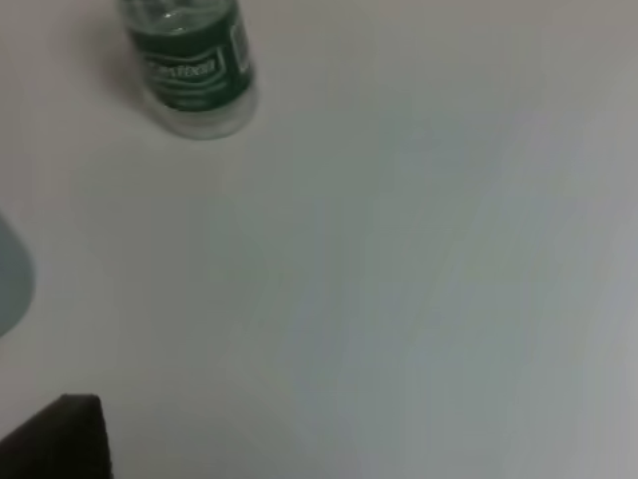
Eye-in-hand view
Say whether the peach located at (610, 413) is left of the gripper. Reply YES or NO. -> I'd need a view that shows the peach, and this one doesn't.
At which pixel can you see a bottle, and how far away, in m? -> (190, 50), 0.377 metres
